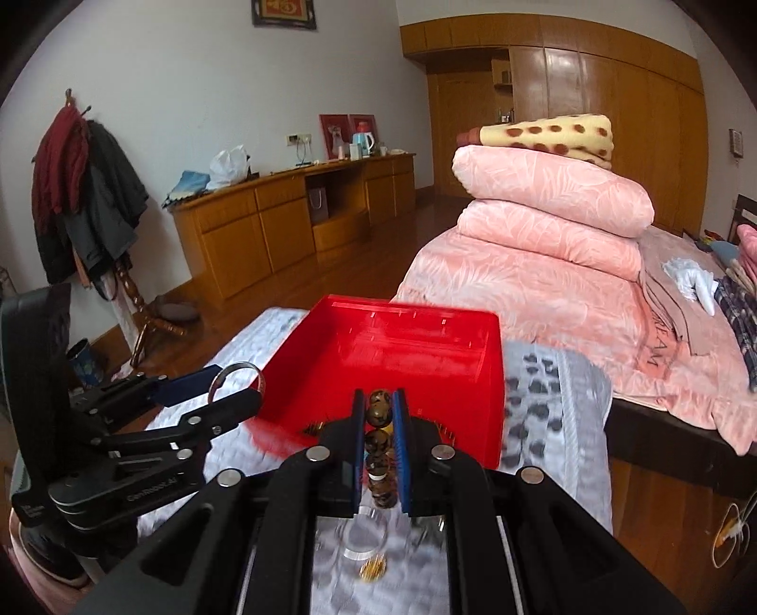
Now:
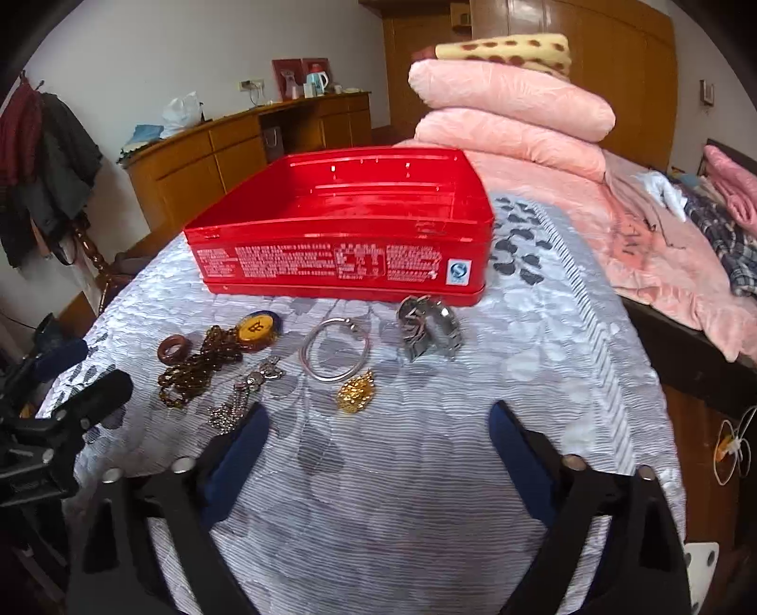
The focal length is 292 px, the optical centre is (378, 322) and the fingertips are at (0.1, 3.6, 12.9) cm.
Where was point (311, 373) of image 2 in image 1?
[343, 546]
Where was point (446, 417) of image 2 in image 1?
[429, 592]
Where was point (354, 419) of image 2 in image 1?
[369, 586]
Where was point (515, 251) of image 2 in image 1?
[525, 437]
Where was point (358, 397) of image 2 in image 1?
[374, 572]
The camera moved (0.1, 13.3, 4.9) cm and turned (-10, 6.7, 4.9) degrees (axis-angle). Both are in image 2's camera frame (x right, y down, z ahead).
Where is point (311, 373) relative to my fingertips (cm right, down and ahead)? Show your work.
In image 1: (343, 546)
Lens distortion: too large to triangulate
Depth ≈ 17.6 cm
Right of the camera ≈ -4.2 cm
Down from the camera ≈ 3.1 cm
Offset = (right, down, depth) − fingertips = (-4.2, 3.1, 17.6) − (0.1, 3.6, 12.9) = (-4.3, -0.5, 4.7) cm
Would closing now pinch that exact spot? no
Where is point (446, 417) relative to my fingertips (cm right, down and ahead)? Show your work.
In image 1: (429, 592)
Lens distortion: too large to triangulate
Depth ≈ 14.9 cm
Right of the camera ≈ 3.7 cm
Down from the camera ≈ 5.1 cm
Offset = (right, down, depth) − fingertips = (3.7, 5.1, 14.9) − (0.1, 3.6, 12.9) = (3.6, 1.5, 2.0) cm
Would closing now pinch that exact spot? no
